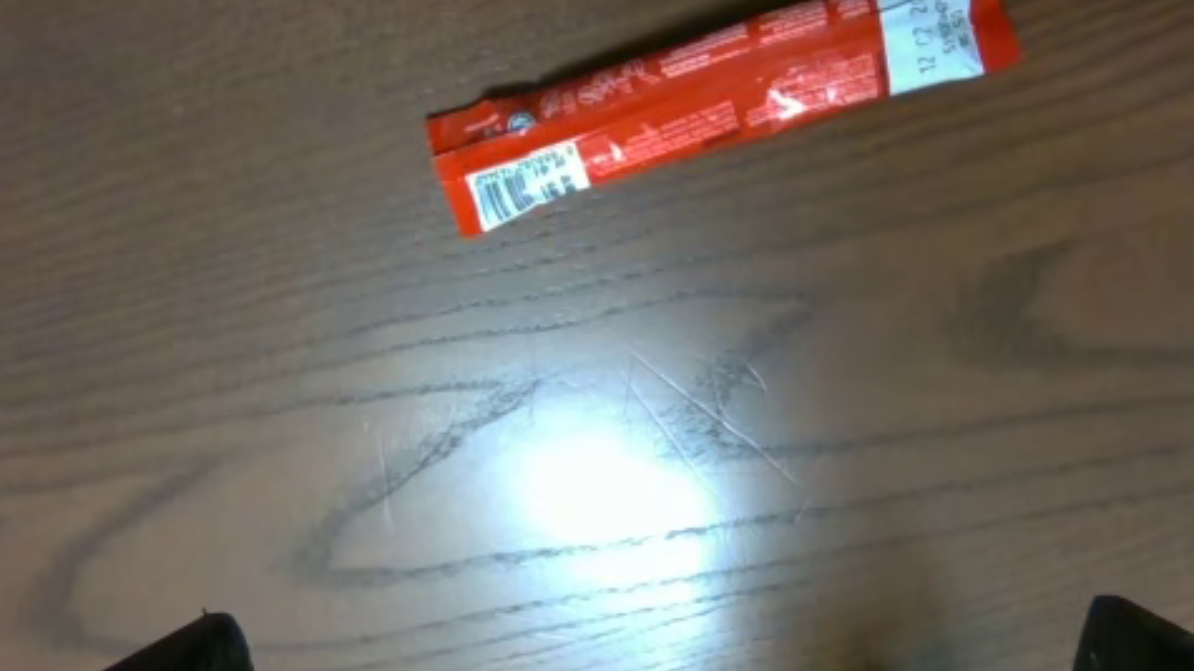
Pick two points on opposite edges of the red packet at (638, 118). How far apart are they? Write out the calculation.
Real size ≈ 15.4 cm
Endpoints: (443, 183), (999, 0)
Size in the image = √((999 - 443)² + (183 - 0)²) = 585 px
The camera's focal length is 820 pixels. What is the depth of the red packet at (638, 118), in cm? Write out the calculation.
Depth = focal length × real size / size in the image = 820 × 15.4 / 585 = 21.6 cm
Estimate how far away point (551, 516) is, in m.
0.27
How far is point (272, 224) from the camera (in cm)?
23.4
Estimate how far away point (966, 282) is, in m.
0.24
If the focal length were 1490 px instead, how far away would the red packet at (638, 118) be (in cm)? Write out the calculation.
Depth = focal length × real size / size in the image = 1490 × 15.4 / 585 = 39.2 cm
